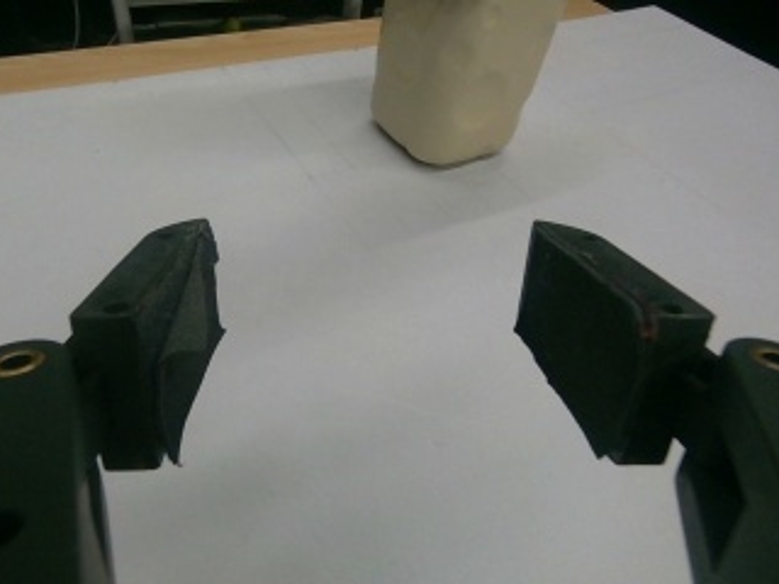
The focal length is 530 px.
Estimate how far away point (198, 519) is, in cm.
18.1
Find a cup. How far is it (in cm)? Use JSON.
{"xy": [458, 74], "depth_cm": 28.7}
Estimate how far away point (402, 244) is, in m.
0.290
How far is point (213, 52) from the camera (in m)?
0.460
